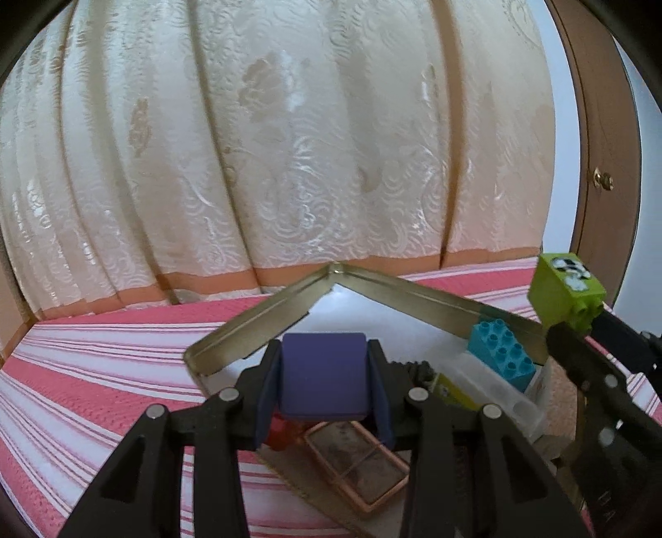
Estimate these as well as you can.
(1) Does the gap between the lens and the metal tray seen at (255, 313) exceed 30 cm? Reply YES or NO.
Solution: NO.
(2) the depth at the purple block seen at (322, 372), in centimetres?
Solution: Along the camera's viewing axis, the purple block seen at (322, 372) is 10.2 cm out.
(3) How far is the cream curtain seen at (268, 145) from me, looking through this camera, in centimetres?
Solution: The camera sees the cream curtain seen at (268, 145) at a depth of 25.4 cm.
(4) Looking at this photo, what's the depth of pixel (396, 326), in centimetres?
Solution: The distance between the lens and pixel (396, 326) is 24.8 cm.
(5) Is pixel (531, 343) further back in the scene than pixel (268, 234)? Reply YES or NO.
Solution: NO.
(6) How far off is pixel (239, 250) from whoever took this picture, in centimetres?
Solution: The z-distance from the camera to pixel (239, 250) is 31.2 cm.
